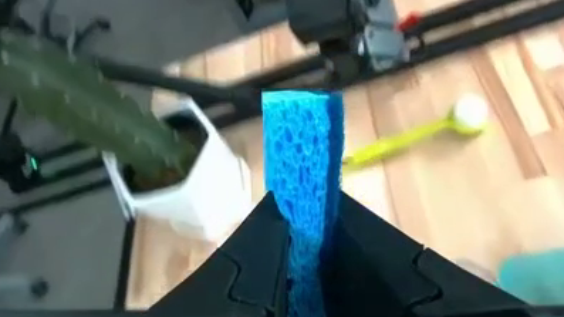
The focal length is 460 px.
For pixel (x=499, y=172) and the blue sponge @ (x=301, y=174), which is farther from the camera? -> pixel (x=499, y=172)
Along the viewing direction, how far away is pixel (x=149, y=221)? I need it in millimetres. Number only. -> 687
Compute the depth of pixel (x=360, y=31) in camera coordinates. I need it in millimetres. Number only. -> 590
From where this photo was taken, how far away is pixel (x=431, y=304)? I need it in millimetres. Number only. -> 59
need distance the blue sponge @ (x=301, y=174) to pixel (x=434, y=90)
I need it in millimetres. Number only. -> 560
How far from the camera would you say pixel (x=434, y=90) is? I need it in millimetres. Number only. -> 608
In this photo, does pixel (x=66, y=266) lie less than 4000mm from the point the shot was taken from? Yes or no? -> yes
